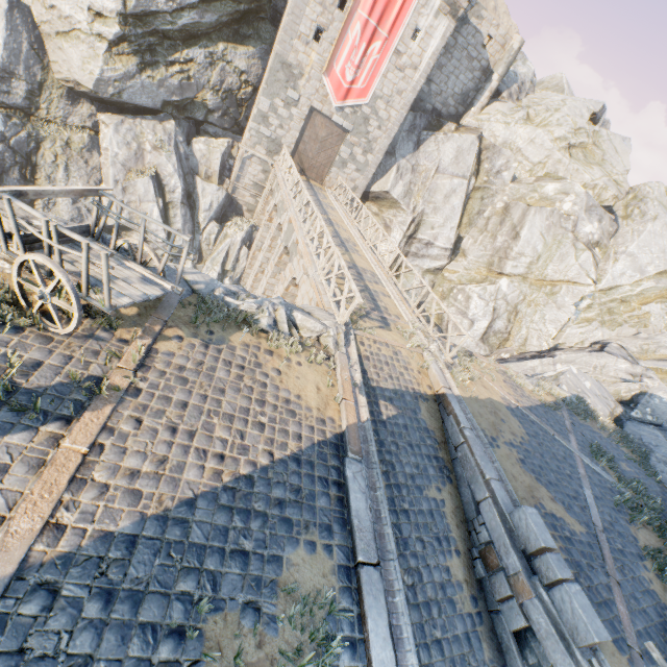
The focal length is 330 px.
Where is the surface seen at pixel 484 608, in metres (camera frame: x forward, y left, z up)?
(6.43, -2.91, -5.30)

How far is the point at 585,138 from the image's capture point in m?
25.9

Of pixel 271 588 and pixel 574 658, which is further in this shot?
pixel 574 658

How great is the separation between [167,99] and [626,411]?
99.4ft

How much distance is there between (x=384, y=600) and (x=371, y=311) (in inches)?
328

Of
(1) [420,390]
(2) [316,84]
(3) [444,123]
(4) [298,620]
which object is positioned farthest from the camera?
(3) [444,123]

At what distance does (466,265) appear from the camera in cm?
2617

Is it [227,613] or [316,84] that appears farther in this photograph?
[316,84]

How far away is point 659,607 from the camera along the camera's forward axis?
23.9 ft

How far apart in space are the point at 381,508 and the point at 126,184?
73.9 ft

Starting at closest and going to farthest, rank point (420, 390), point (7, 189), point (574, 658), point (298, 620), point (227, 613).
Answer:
1. point (227, 613)
2. point (298, 620)
3. point (7, 189)
4. point (574, 658)
5. point (420, 390)

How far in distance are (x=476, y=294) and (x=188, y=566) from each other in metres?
24.7

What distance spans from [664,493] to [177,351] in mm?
17254

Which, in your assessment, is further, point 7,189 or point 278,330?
point 278,330

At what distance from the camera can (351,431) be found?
6453 mm

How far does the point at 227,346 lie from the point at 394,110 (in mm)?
22751

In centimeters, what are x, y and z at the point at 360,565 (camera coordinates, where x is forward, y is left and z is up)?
(461, -37, -320)

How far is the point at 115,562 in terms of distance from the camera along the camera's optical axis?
3488mm

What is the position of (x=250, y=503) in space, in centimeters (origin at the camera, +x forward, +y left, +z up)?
(463, 115, -237)

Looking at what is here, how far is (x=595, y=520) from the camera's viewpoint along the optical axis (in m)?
8.62

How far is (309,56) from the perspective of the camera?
64.6 feet

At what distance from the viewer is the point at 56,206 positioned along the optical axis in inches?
726

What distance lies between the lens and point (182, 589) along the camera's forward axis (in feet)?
11.8
